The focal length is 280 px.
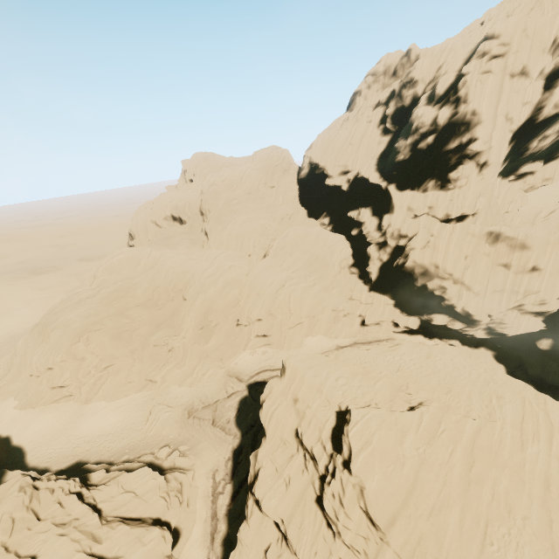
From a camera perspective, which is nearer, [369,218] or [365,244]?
[369,218]

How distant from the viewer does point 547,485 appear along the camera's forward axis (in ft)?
57.0

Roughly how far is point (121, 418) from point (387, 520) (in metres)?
31.8

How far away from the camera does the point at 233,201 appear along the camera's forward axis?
177 feet

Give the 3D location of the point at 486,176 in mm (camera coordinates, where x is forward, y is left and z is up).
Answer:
(35344, -26232, 12978)

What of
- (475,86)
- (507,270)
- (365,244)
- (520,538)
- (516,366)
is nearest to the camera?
(520,538)

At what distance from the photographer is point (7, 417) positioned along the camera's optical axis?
110ft

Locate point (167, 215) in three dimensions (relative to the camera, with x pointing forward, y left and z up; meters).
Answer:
(56.25, 22.59, 12.92)

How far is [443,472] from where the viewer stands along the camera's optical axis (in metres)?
15.7

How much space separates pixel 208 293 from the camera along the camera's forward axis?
40781 millimetres

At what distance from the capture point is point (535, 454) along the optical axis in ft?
60.6

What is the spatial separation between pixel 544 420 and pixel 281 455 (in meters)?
19.5

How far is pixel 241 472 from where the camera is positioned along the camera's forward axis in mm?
26781

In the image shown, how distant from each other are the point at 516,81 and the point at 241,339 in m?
45.1

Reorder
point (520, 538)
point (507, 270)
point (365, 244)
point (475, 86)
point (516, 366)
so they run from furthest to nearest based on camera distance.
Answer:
1. point (365, 244)
2. point (516, 366)
3. point (507, 270)
4. point (475, 86)
5. point (520, 538)

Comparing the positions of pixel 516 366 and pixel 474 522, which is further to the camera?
pixel 516 366

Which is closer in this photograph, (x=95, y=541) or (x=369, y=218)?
(x=95, y=541)

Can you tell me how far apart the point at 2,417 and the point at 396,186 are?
59.2 meters

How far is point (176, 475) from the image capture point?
23.0m

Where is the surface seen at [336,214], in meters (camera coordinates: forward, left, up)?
(53.91, -11.03, 12.55)

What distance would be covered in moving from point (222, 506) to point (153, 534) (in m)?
10.6

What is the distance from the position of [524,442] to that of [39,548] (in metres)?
29.4

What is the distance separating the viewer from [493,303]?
35.9m
